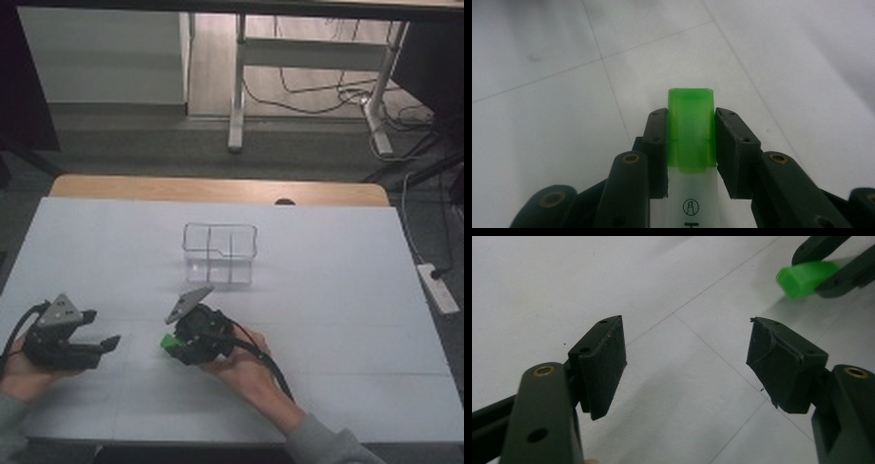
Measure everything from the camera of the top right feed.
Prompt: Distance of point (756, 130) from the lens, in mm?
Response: 132

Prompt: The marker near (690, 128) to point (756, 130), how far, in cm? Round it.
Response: 7

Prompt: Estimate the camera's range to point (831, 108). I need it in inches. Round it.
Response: 5

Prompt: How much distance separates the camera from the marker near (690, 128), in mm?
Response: 83

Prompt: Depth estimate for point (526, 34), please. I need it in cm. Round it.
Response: 16

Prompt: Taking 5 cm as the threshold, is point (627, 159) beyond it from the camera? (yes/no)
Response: Yes.

